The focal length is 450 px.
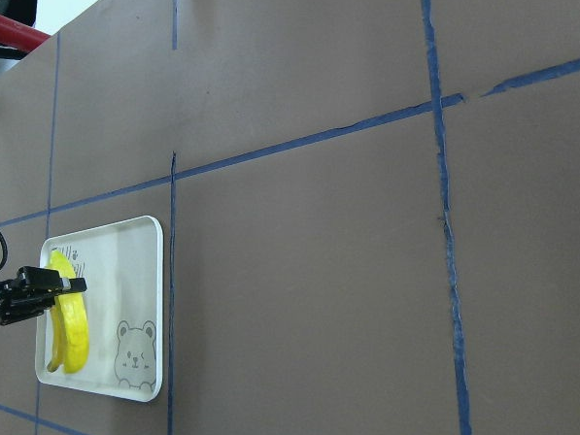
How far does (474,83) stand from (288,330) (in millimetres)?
318

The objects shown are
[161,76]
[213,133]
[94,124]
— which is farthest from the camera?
[94,124]

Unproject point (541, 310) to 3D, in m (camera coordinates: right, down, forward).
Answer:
(0.199, 0.073, 0.354)

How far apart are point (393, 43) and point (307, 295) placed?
0.926ft

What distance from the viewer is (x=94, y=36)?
86.7cm

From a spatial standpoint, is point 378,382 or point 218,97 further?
point 218,97

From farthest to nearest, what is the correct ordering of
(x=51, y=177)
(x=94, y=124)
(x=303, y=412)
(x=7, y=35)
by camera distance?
(x=7, y=35)
(x=51, y=177)
(x=94, y=124)
(x=303, y=412)

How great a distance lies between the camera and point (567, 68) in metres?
0.359

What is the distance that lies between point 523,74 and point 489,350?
235mm

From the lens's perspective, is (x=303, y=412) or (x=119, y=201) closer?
(x=303, y=412)

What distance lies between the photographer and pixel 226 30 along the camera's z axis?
62.5 centimetres

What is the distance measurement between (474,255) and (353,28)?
0.278m

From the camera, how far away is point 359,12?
19.26 inches

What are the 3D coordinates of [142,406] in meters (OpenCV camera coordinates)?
(-0.213, 0.273, 0.653)

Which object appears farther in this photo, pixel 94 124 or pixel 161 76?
pixel 94 124

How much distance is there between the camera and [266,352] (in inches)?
20.58

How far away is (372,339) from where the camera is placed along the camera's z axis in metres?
0.441

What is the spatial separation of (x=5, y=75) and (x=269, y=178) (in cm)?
97.9

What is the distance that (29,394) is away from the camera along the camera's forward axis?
2.867ft

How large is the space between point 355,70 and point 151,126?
37.2 cm

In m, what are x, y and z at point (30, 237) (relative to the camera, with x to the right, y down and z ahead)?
(-0.545, 0.042, 0.946)

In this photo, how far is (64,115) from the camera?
91.1 cm

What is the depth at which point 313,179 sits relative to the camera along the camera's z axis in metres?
0.506
